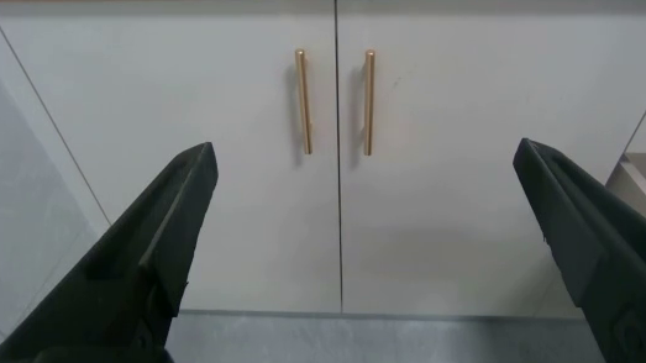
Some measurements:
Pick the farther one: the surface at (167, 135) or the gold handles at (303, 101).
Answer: The surface at (167, 135).
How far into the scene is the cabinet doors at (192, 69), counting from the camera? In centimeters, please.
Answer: 50.8cm.
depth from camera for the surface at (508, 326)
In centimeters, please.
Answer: 97.7cm.
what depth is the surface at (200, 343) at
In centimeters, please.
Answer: 99.0cm.
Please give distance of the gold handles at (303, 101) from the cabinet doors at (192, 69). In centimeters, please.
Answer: 14.7cm.
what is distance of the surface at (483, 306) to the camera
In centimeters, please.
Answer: 87.0cm.
